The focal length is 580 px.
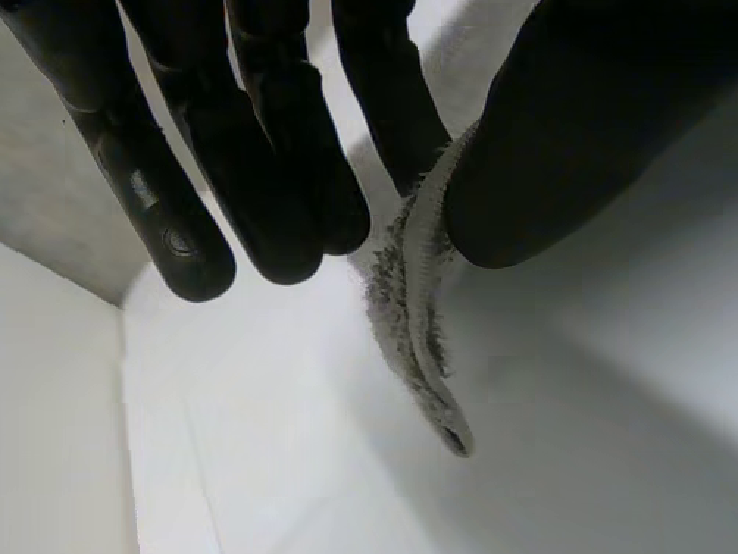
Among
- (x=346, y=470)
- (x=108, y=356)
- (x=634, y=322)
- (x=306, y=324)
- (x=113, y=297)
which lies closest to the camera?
(x=634, y=322)

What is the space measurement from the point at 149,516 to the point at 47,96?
0.49 metres

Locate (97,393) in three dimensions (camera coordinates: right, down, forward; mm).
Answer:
(-255, 109, 530)

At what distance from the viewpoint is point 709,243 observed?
21.3 centimetres

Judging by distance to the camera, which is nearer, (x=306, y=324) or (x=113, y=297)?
(x=306, y=324)

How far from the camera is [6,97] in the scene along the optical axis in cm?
62.3

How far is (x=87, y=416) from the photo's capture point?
0.49 meters

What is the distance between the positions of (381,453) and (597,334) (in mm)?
112

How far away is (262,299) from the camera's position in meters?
0.47

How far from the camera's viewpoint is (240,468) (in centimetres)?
34.9

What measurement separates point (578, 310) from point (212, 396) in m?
0.29

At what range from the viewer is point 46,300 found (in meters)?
0.62

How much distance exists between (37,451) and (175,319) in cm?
19.8

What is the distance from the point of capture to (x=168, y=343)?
0.56 m

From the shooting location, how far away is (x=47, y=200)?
676 mm

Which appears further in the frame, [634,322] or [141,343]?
[141,343]

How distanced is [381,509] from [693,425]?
0.13 meters

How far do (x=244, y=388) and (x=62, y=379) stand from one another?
22.1 centimetres

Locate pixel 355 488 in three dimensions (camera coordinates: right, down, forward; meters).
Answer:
(-0.007, 0.100, 0.270)

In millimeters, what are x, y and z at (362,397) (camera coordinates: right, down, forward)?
(-4, 63, 302)

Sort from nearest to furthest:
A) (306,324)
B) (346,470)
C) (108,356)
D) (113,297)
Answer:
(346,470), (306,324), (108,356), (113,297)

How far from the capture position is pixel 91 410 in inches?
19.74

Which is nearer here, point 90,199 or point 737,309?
point 737,309
